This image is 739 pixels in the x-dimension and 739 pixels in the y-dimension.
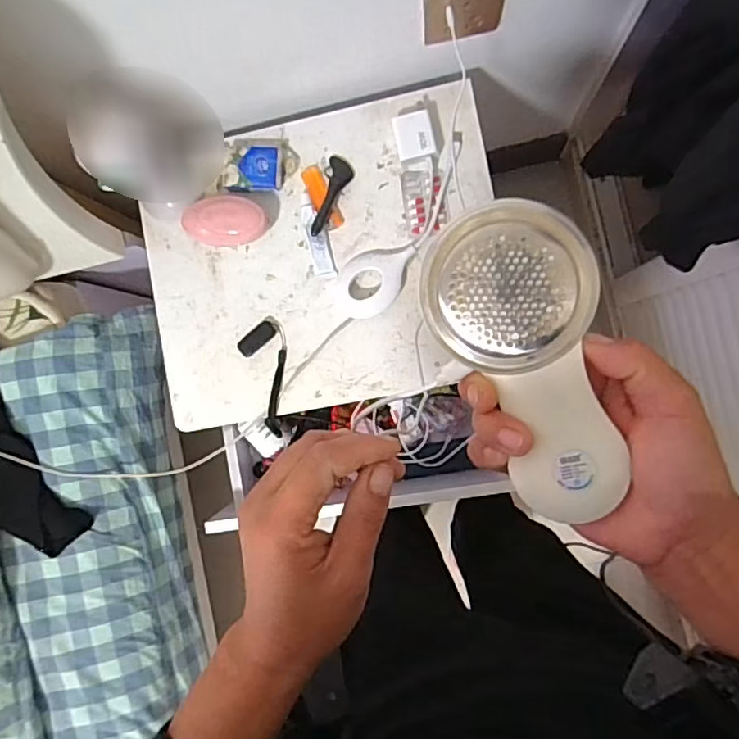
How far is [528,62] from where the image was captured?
2.645 feet

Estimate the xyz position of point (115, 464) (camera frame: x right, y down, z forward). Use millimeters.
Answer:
(-353, 131, 824)

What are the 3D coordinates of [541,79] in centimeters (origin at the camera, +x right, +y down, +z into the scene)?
(25.1, -42.5, 86.0)

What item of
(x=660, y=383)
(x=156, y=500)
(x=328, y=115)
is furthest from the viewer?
(x=156, y=500)

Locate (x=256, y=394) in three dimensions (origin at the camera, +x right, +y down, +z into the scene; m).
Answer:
(-0.149, 0.032, 0.781)

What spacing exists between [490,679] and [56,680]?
26.02 inches

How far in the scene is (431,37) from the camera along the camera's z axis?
26.57 inches

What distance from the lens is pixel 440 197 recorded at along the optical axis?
0.747 metres

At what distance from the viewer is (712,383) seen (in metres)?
0.778

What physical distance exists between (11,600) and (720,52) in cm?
103.4

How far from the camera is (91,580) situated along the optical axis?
80.6 cm

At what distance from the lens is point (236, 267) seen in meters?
0.788

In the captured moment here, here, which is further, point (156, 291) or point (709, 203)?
point (156, 291)

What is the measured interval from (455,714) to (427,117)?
24.84 inches

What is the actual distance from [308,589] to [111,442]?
0.643m

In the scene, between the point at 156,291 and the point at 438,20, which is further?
the point at 156,291

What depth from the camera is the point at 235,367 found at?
786 millimetres

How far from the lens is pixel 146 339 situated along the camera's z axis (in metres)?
0.861

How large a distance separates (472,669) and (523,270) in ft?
1.160

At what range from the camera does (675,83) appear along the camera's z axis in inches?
23.60

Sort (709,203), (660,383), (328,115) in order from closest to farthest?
(660,383)
(709,203)
(328,115)

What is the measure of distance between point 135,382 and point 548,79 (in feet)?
2.452

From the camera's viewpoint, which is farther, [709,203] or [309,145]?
[309,145]
